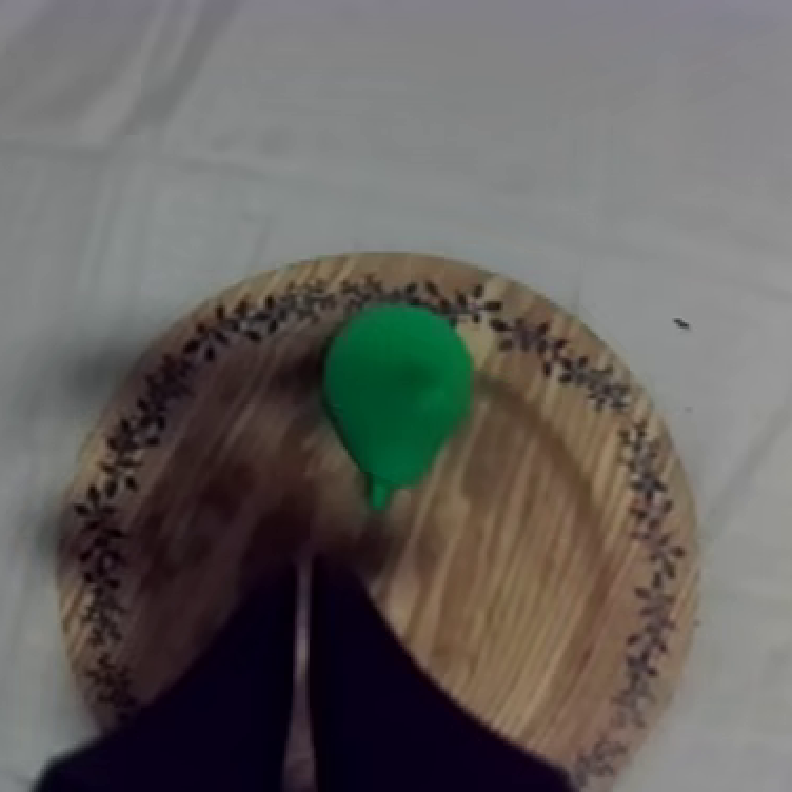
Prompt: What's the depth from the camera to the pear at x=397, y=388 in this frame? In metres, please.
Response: 0.333 m or so.

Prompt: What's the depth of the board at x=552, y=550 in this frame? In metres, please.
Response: 0.375 m or so.

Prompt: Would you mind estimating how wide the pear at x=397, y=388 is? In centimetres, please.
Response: 6.4 cm or so.

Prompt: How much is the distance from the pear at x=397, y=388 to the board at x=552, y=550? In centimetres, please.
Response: It comes to 11.7 cm.

